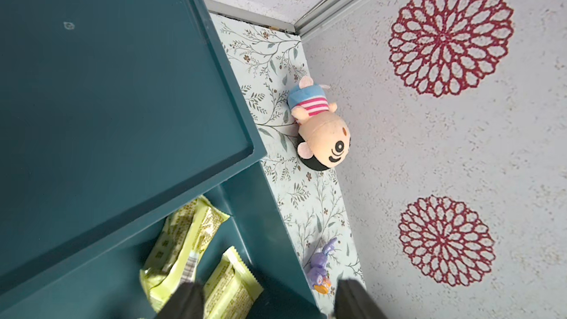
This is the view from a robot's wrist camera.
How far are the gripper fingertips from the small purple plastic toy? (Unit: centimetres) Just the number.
43.9
